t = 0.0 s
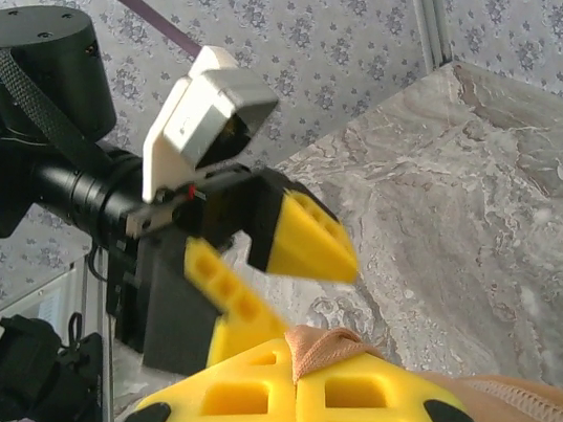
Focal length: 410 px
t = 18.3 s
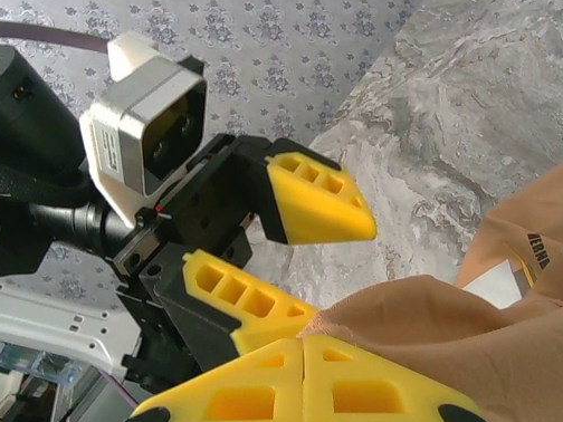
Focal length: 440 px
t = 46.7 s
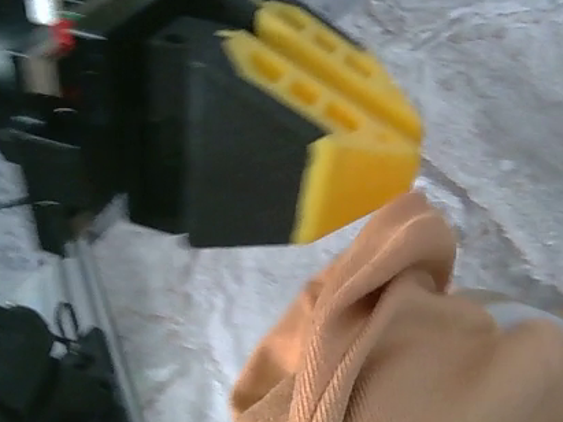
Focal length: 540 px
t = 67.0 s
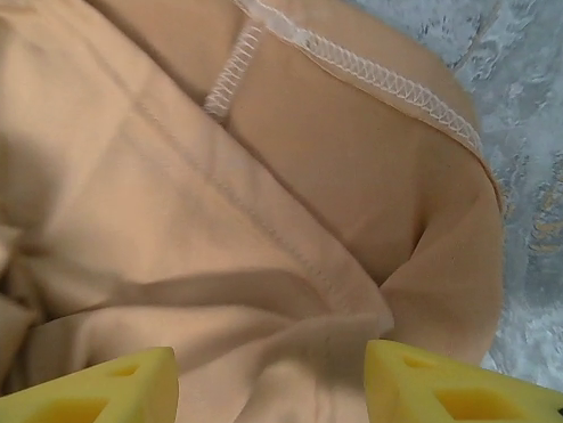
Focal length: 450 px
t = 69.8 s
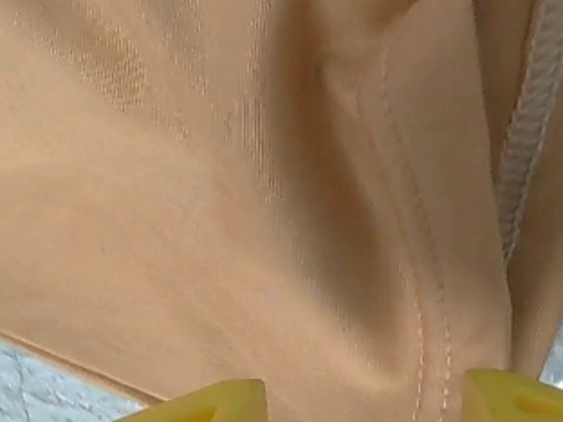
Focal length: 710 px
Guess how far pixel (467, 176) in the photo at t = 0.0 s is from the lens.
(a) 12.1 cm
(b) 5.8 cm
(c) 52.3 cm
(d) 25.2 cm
(c)

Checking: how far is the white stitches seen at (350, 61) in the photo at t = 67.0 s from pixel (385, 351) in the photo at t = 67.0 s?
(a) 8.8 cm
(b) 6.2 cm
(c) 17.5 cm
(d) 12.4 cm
(a)

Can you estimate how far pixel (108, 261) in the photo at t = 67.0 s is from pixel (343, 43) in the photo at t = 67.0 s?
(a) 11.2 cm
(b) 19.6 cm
(a)

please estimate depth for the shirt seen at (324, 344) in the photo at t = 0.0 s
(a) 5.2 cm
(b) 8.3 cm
(b)

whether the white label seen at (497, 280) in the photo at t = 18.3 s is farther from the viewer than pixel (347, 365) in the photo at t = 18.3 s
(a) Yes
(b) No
(a)

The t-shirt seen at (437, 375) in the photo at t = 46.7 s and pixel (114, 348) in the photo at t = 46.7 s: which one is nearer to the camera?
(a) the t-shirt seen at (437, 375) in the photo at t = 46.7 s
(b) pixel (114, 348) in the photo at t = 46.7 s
(a)

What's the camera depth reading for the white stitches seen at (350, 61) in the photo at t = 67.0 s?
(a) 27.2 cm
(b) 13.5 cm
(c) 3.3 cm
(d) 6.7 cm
(b)

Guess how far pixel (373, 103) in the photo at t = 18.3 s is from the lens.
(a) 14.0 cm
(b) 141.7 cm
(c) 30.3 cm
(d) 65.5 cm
(d)

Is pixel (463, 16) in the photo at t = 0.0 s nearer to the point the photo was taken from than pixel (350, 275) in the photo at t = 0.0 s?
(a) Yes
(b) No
(b)

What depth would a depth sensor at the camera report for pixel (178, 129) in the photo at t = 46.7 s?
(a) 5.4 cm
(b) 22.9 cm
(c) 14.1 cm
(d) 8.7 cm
(c)

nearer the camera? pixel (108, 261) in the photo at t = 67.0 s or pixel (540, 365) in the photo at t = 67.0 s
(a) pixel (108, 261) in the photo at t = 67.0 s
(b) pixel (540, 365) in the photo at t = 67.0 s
(b)

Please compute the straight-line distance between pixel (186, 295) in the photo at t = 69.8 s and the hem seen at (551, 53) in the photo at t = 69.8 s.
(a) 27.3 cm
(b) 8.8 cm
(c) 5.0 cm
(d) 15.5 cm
(b)

